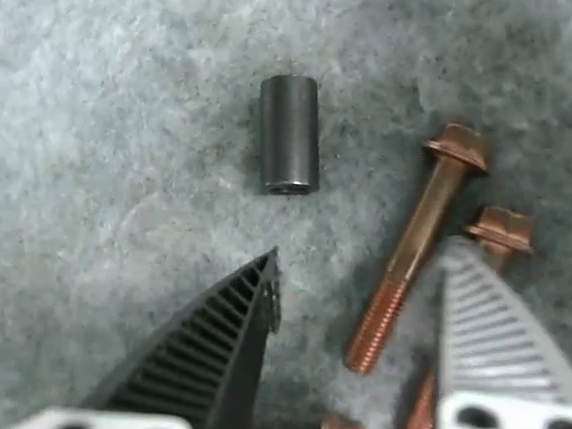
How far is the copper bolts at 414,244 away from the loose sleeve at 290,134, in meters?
Estimated: 0.047 m.
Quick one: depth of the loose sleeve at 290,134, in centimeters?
14.5 cm.
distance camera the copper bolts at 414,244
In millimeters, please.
Roughly 138 mm.
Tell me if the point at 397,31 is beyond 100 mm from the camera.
yes
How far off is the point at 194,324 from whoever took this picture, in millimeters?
105 mm or so.
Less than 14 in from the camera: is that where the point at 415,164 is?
yes
